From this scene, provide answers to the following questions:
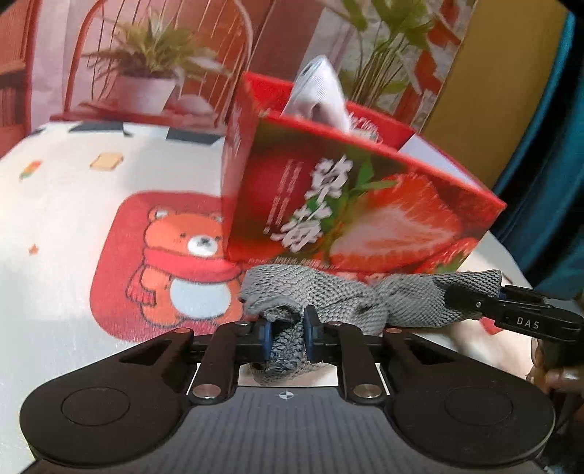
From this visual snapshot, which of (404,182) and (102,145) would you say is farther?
(102,145)

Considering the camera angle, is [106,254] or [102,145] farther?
[102,145]

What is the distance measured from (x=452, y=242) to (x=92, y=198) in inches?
15.32

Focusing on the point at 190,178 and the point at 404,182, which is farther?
the point at 190,178

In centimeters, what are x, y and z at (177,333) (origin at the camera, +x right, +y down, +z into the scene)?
(-4.0, 3.3, 8.9)

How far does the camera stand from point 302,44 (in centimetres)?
45.7

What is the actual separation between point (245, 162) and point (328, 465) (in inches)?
6.48

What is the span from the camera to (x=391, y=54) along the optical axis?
1.589ft

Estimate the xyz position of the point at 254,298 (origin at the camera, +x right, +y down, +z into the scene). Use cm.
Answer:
(-1.6, 2.9, 13.4)

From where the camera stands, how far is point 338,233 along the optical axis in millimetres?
221

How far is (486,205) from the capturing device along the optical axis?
0.761ft

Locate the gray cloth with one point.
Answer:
(328,295)

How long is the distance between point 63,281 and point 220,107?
0.504 m

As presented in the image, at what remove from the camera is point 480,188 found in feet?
0.880

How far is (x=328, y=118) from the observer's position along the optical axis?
0.170 m

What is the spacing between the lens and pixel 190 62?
17.32 inches

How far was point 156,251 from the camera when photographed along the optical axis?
204 millimetres

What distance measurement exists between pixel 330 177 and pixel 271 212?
49 mm
